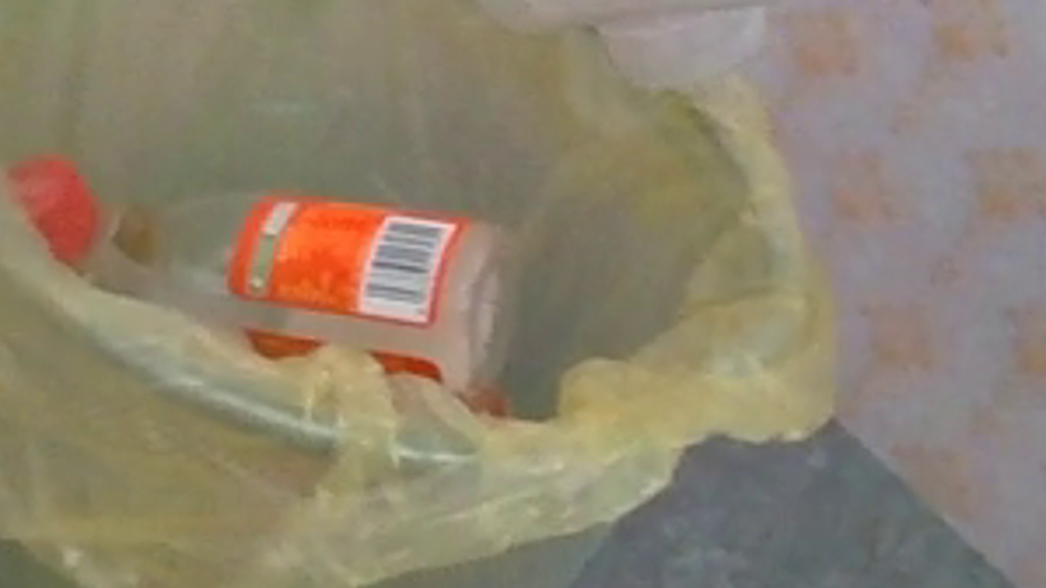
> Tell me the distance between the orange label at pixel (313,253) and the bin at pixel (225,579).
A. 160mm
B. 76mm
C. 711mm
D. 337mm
A.
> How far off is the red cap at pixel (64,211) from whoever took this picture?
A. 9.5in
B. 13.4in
B.
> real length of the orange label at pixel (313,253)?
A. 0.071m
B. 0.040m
A.
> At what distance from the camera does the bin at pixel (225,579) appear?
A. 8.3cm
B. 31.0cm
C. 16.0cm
B.
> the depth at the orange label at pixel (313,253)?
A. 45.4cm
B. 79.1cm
A.
